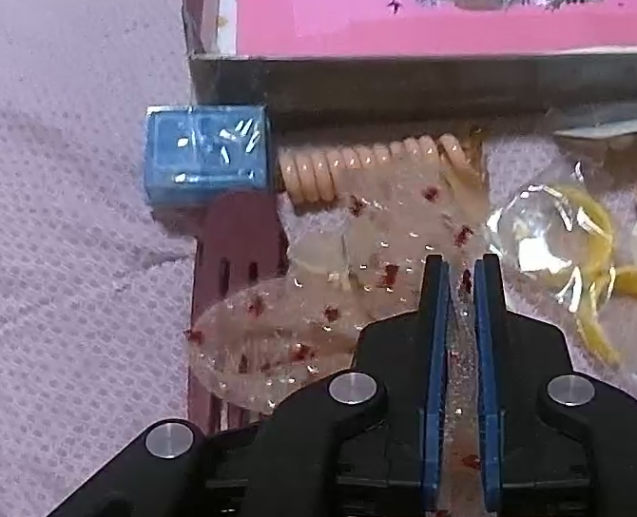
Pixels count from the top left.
Query: From this vantage point, how far off is the spot at pixel <379, 340>? Answer in a sentence.
Result: From the viewpoint of this photo, the spot at pixel <379, 340> is 0.099 meters away.
Query: distance camera the spot at pixel <540, 298>
Answer in a sentence.
Result: The depth at the spot at pixel <540, 298> is 0.192 meters.
Query: Find the distance between the spot at pixel <379, 340> and the spot at pixel <569, 236>. Answer in a sentence.
Result: The distance from the spot at pixel <379, 340> to the spot at pixel <569, 236> is 0.125 meters.
Query: Estimate how far from the lens the spot at pixel <592, 260> is. Answer in a sentence.
Result: The distance from the camera to the spot at pixel <592, 260> comes out to 0.187 meters.
